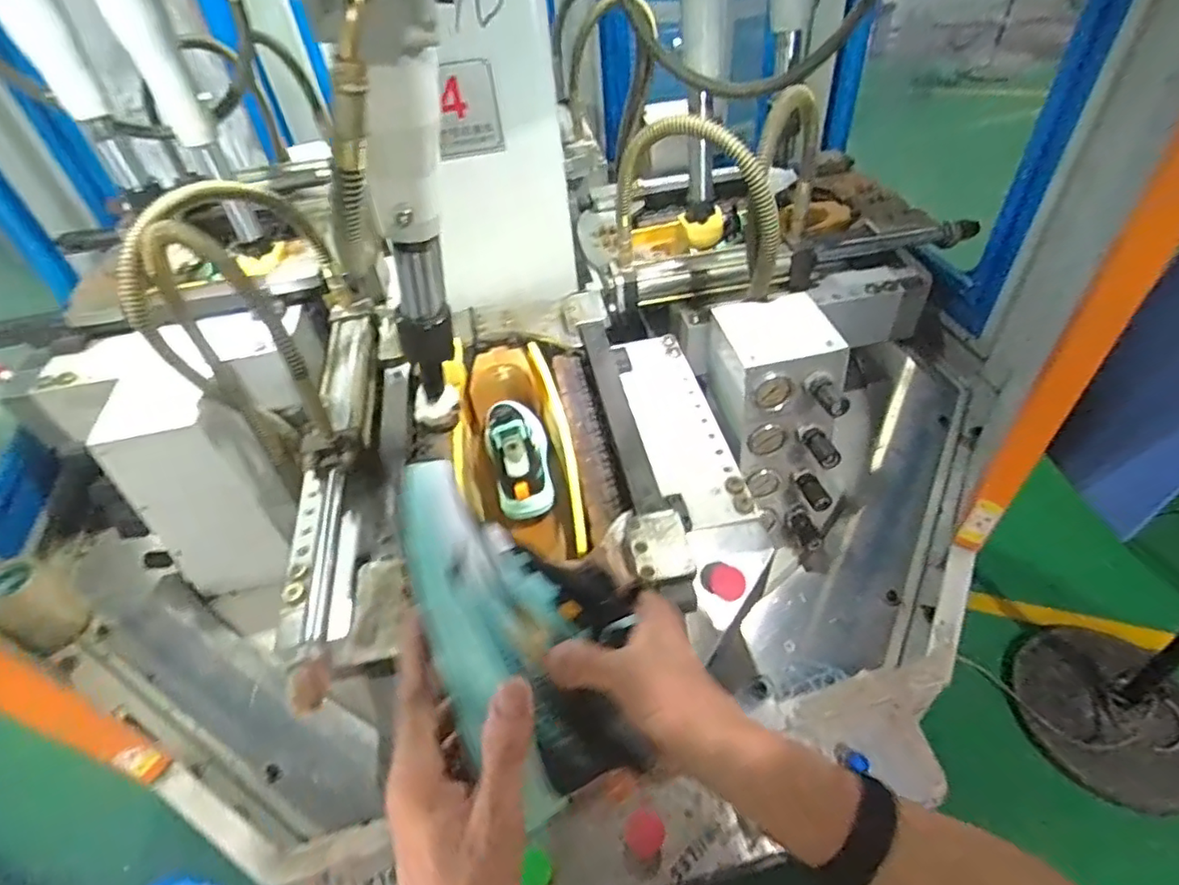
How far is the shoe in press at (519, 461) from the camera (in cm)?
87.2
